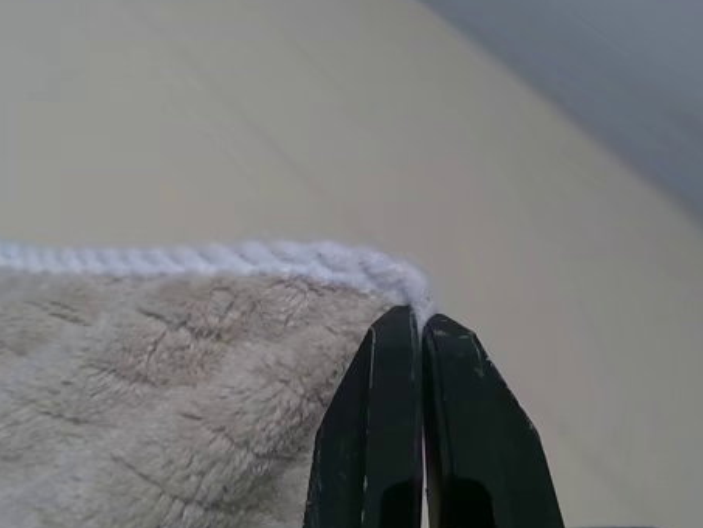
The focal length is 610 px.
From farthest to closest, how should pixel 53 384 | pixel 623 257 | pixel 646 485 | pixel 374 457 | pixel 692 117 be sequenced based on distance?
pixel 692 117 → pixel 623 257 → pixel 646 485 → pixel 53 384 → pixel 374 457

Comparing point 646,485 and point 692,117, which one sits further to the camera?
point 692,117

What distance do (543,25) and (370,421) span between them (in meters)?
1.09

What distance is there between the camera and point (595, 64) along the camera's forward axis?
100.0 cm

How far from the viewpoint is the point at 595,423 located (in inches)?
17.42

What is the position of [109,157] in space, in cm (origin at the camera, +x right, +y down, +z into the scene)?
(-15.2, -6.7, 38.4)

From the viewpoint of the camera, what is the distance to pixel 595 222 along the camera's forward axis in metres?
0.76

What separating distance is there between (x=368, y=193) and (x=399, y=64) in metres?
0.38

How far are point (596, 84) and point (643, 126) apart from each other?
10.2cm

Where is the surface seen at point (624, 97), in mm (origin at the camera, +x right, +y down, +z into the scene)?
(438, -268, 983)

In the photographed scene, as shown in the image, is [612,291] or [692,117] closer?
[612,291]

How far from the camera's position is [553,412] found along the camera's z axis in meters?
0.43

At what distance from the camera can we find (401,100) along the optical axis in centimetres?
73.0

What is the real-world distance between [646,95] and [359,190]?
672mm

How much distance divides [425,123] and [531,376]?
368 mm

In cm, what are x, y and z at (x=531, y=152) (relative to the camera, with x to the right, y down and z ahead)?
(24.5, -15.1, 83.7)

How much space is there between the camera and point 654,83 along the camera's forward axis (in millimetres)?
954

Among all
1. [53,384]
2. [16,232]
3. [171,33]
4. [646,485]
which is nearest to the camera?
[53,384]

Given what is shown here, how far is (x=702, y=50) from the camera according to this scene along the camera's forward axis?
90.8 centimetres

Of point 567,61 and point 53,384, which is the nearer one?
point 53,384

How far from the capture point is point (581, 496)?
0.38m

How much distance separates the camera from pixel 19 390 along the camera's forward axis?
198mm

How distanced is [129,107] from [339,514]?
41.6 centimetres
